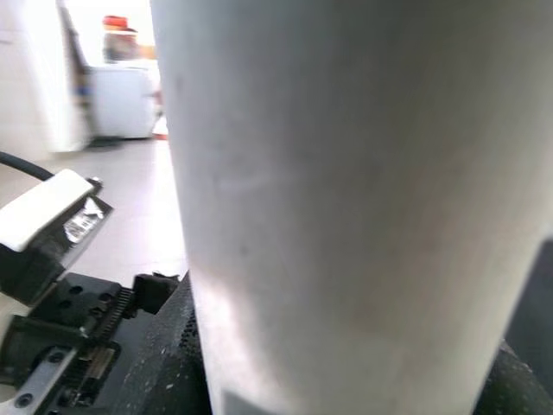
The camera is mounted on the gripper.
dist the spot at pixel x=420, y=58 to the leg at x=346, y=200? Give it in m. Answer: Around 0.019 m
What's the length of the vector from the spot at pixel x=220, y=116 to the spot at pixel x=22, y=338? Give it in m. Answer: Around 0.170 m
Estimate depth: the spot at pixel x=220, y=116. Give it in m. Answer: Around 0.049 m
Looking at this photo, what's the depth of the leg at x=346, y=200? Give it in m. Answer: Around 0.047 m
